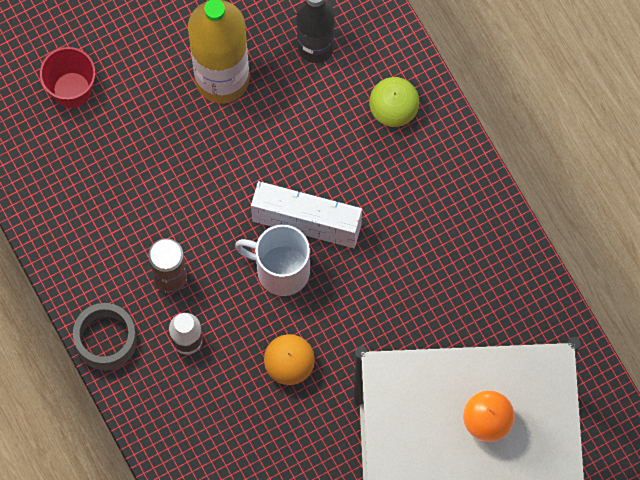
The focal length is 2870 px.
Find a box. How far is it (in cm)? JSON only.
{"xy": [307, 214], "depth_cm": 446.6}
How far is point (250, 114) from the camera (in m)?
4.61
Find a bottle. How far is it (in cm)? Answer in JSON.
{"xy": [219, 51], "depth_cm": 438.5}
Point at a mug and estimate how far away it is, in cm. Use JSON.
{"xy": [280, 259], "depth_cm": 453.3}
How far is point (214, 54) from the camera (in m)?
4.39
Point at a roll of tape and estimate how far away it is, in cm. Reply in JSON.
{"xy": [97, 314], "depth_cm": 448.8}
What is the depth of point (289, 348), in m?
4.42
